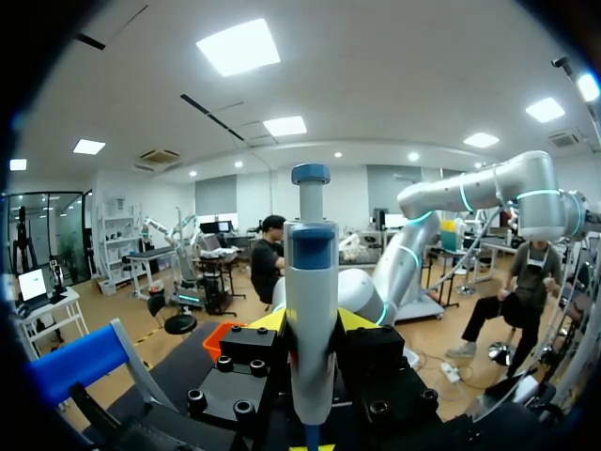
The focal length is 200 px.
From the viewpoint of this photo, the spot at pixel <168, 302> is 233 cm away.
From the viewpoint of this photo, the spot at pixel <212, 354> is 43 cm away.
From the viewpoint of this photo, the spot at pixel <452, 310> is 192 cm away.
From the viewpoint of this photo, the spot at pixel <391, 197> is 513 cm away.
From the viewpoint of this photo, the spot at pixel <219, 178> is 528 cm away.
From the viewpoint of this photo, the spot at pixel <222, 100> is 181 cm away.
